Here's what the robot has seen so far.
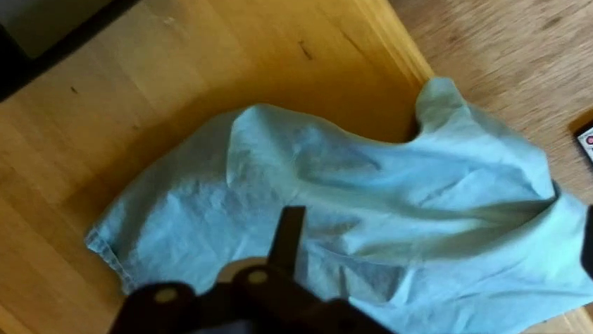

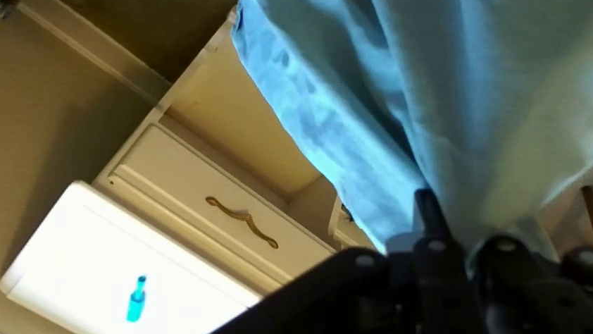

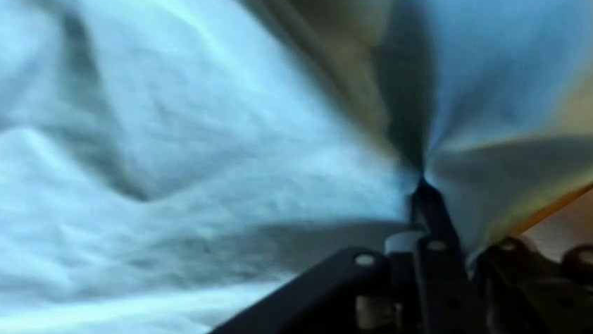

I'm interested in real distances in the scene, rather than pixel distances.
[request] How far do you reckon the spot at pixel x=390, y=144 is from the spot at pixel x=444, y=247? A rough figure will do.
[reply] 5 centimeters or so.
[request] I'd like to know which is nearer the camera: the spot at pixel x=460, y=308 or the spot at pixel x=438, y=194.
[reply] Pretty sure it's the spot at pixel x=460, y=308.
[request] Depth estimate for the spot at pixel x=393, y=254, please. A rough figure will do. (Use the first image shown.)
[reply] Estimated at 33 centimeters.
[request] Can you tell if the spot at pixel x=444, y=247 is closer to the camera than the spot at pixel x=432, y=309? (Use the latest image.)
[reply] no
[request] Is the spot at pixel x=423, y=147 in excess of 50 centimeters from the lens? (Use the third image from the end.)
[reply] no
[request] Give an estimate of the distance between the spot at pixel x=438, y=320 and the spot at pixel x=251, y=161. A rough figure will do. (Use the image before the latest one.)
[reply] Just about 120 centimeters.
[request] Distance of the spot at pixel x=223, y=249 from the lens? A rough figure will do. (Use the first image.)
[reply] Close to 39 centimeters.
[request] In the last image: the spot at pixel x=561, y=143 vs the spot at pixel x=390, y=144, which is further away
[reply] The spot at pixel x=390, y=144 sits farther back.
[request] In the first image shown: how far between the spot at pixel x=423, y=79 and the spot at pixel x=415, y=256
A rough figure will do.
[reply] Roughly 12 centimeters in a straight line.
